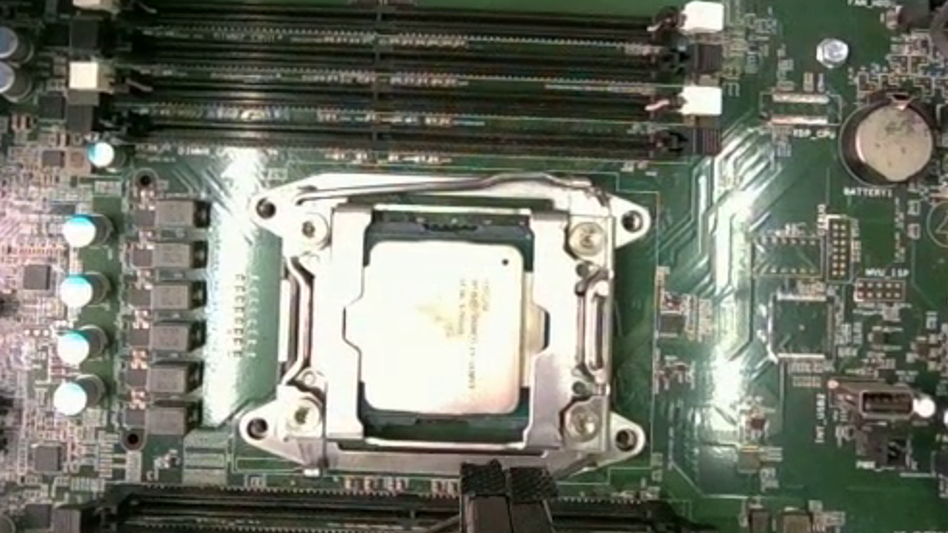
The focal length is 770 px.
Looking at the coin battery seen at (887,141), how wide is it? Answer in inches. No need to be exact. 1 inch.
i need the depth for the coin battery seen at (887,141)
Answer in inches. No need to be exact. 8 inches.
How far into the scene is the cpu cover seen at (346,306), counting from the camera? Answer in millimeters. 189 millimeters.
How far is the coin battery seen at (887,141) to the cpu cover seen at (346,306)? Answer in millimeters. 143 millimeters.
